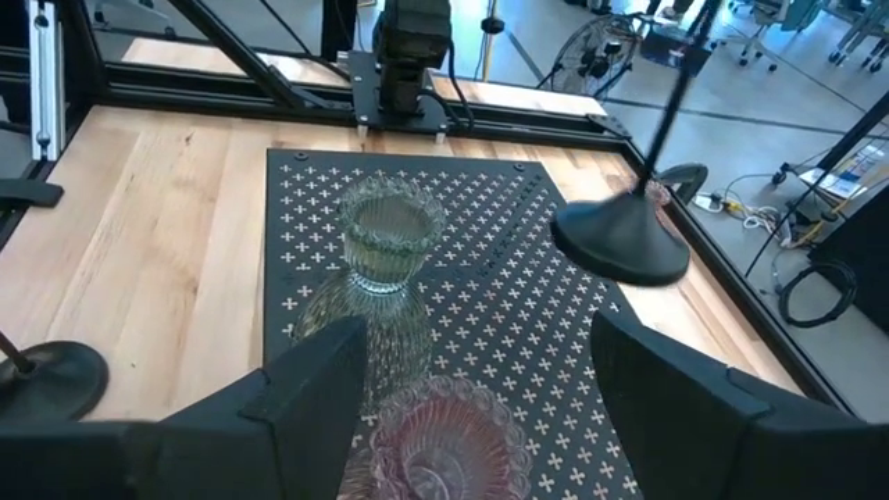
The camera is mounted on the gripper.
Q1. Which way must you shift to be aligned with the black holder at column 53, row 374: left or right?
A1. left

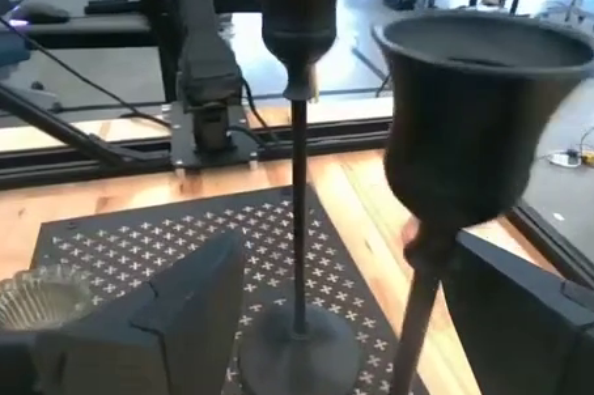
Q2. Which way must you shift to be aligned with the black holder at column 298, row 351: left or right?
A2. left

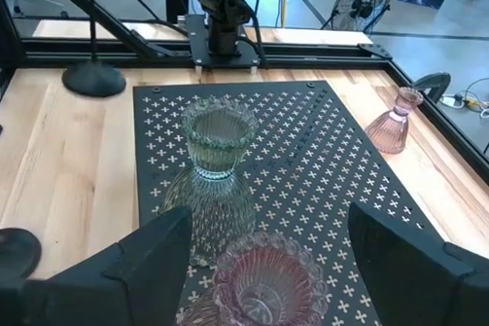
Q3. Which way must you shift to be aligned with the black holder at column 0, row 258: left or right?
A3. left

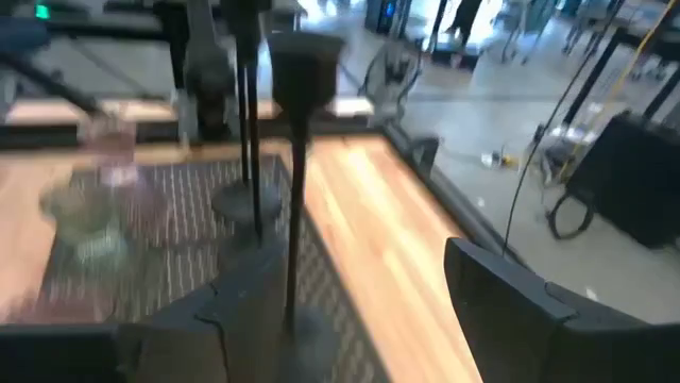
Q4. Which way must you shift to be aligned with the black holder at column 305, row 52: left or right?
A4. left

